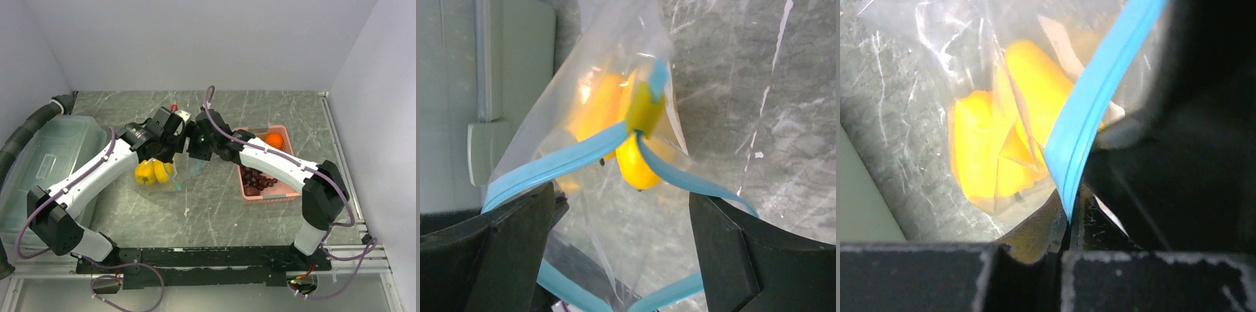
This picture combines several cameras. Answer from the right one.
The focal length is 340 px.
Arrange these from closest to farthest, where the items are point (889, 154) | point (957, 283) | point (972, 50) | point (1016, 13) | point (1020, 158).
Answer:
point (957, 283) < point (1020, 158) < point (1016, 13) < point (972, 50) < point (889, 154)

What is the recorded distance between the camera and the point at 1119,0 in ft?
0.920

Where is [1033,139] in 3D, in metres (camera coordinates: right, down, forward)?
(-0.010, -0.013, 0.270)

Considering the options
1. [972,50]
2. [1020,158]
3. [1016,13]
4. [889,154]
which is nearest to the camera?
[1020,158]

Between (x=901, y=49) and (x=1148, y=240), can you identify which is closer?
(x=1148, y=240)

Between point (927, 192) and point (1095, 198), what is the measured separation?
0.307 meters

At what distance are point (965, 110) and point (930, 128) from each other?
3.98 inches

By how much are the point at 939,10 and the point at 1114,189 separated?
0.939 ft

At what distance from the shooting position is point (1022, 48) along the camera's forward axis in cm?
29.8

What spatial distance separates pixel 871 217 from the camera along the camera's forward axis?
0.367m

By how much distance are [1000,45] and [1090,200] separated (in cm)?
24.3

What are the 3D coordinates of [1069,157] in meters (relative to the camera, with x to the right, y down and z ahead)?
(0.006, 0.000, 0.097)

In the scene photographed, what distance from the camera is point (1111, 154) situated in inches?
3.93

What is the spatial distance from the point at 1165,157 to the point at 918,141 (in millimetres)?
329

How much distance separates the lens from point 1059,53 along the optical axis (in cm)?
30.3

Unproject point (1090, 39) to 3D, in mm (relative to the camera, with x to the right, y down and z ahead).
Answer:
(38, -103, 295)

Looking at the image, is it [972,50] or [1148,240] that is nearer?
[1148,240]

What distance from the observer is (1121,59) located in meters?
0.098

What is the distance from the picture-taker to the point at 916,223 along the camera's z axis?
40.0 centimetres

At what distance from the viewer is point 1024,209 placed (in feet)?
1.187

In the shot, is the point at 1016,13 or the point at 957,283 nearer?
the point at 957,283

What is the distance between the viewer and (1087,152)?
3.79 inches

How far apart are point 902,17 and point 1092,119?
30.2 cm
